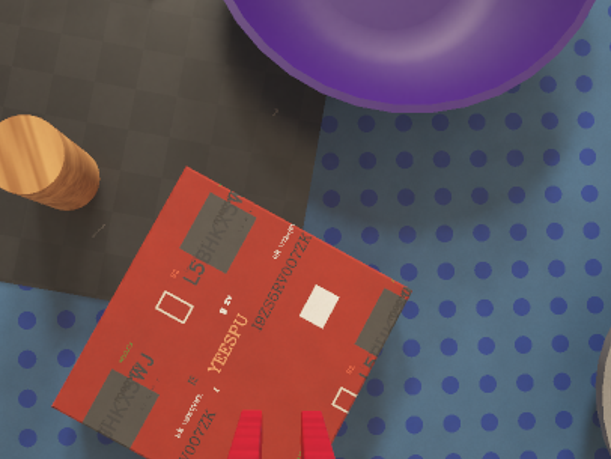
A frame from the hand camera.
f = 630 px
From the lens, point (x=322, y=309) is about 0.220m away.
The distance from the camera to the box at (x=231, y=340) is 0.216m.
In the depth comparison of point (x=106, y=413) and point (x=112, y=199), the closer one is point (x=106, y=413).
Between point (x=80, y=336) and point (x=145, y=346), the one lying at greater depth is point (x=80, y=336).
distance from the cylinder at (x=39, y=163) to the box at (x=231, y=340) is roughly 0.087m
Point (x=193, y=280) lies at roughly 0.216m from the camera.
